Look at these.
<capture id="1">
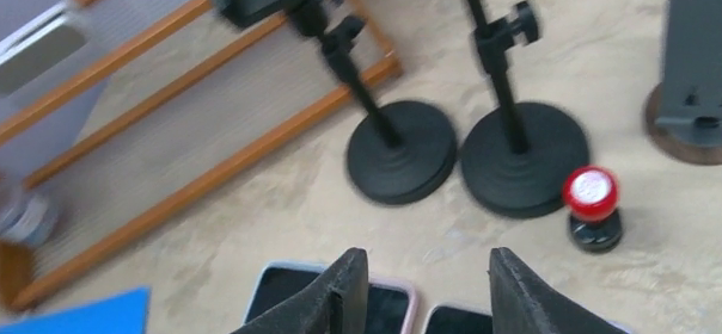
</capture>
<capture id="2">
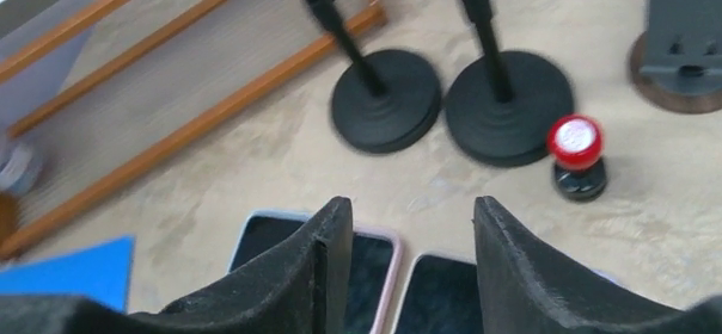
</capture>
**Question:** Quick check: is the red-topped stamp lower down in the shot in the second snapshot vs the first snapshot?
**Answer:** No.

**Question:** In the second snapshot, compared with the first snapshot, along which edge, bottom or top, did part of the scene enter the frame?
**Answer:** Bottom.

